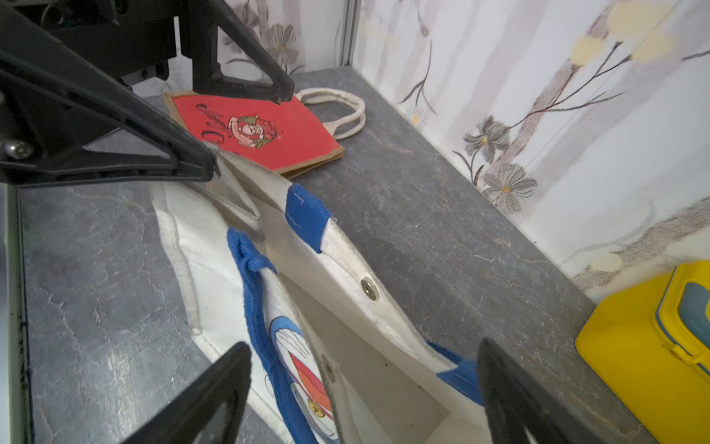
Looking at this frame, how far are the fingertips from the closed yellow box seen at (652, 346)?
Approximately 43.2 centimetres.

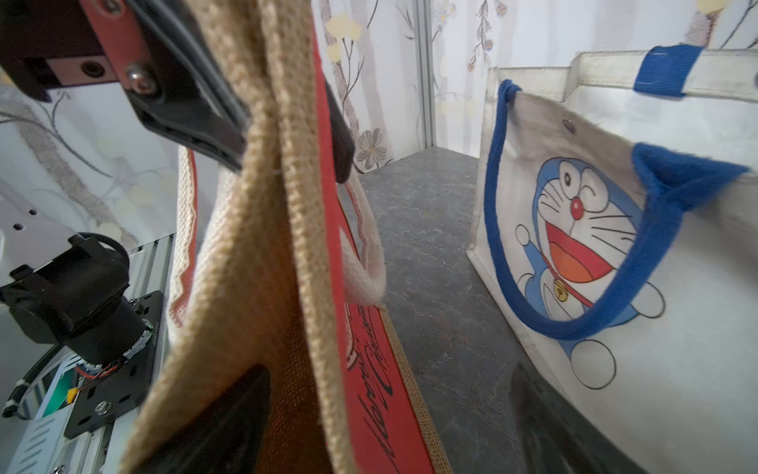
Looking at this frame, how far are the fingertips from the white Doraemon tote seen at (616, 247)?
Approximately 18.5 centimetres.

